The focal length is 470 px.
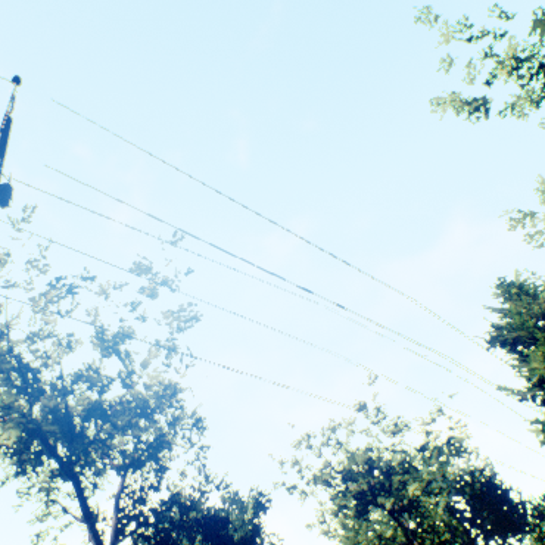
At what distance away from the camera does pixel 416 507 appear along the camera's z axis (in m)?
42.0

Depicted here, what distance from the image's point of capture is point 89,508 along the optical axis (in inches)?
822

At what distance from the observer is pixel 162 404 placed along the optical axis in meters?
18.2

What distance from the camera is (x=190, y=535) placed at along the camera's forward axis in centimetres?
2470

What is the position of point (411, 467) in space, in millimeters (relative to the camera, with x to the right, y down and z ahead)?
(12231, 17772, 43956)

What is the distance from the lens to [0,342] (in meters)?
20.0

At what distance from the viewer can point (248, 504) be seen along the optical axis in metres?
57.5

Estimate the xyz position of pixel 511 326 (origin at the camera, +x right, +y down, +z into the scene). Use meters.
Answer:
(10.94, 2.58, 23.40)

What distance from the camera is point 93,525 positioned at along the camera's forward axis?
67.4 ft

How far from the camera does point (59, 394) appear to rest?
1842 centimetres

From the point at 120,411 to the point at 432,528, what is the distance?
122 feet

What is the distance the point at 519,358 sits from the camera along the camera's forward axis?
2367 cm

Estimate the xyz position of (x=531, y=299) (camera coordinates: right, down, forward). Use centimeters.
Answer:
(1148, 130, 2286)

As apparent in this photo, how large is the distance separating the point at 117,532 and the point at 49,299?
38.0ft
